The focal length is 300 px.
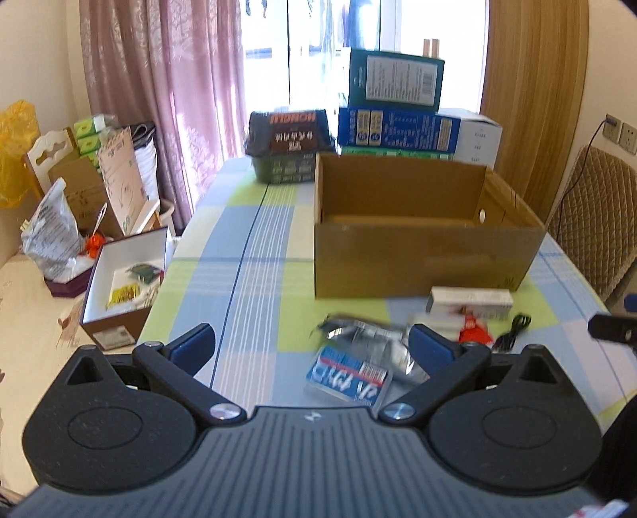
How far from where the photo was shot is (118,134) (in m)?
1.001

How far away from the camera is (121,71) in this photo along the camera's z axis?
1.207 metres

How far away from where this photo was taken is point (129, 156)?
1.123 meters

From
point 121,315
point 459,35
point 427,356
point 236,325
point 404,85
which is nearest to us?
point 427,356

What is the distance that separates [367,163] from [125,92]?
1.640m

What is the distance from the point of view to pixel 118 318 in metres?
0.563

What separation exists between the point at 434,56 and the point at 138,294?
4.299ft

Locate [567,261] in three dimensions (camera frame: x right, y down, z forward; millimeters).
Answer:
(540, 16, 455)

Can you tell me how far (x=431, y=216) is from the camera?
55.5 cm

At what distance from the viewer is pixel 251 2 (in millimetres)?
1161

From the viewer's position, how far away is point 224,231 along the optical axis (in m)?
0.529

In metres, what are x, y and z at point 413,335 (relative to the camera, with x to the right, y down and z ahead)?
(0.046, 0.037, 0.126)

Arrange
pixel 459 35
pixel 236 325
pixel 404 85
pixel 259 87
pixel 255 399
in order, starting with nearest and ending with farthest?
pixel 255 399
pixel 236 325
pixel 404 85
pixel 459 35
pixel 259 87

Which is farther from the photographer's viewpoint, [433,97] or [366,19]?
[366,19]

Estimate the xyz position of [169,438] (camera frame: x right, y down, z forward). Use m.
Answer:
(-0.029, 0.038, 0.046)

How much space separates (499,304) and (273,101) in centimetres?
163.9

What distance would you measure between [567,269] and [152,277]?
1057mm

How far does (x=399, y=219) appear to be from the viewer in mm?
552

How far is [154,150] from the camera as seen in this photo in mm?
1383

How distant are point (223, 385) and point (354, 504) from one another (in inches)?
11.88

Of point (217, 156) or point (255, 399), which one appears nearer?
point (255, 399)

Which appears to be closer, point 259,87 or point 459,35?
point 459,35

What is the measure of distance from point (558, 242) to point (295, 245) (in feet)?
3.276
